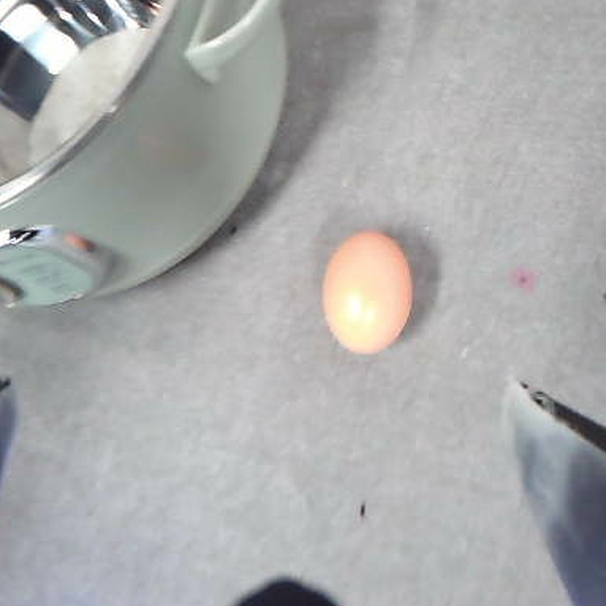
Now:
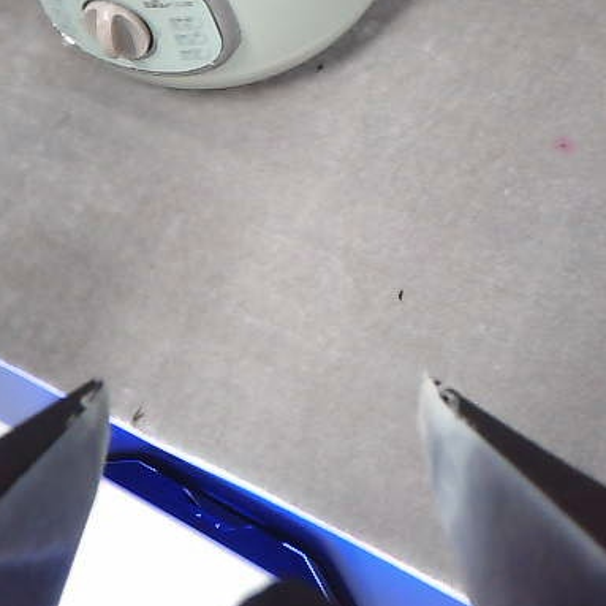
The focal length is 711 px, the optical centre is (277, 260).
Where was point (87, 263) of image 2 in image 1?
[27, 516]
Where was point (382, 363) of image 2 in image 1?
[354, 604]
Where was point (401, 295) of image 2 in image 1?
[363, 510]
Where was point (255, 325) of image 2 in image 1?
[208, 570]
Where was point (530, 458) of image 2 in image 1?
on the gripper
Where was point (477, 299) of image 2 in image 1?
[452, 504]
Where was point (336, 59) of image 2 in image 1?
[249, 216]
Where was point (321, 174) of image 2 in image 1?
[253, 365]
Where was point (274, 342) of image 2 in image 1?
[231, 590]
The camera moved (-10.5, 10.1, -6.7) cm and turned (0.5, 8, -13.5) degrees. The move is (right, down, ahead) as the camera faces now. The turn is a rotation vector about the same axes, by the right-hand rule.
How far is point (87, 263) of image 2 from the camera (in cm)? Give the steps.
Same point in image 1: (27, 516)
Lens distortion: small
Corrected for the turn = (27, 516) rotated by (-0.5, -8, 13.5) degrees = (-150, 458)
Disparity in x = -150 - 87 = -237 px
Pixels from centre = -150 - 277 = -427 px
Depth = (focal length * move right - pixels from centre * move ahead) / disparity = (711 * (-10.5) - (-427) * (-6.7)) / (-237) = (-7465.5 - 2860.9) / (-237) = -10326.4 / (-237) = 43.6 cm
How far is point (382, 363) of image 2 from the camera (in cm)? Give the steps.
Same point in image 1: (354, 604)
Lens distortion: small
Corrected for the turn = (354, 604) rotated by (-0.5, -8, 13.5) degrees = (172, 609)
Disparity in y = 609 - 363 = 246 px
Pixels from centre = 609 - 260 = 349 px
Depth = (focal length * move down - pixels from centre * move ahead) / disparity = (711 * 10.1 - 349 * (-6.7)) / 246 = (7181.1 - (-2338.3)) / 246 = 9519.4 / 246 = 38.7 cm
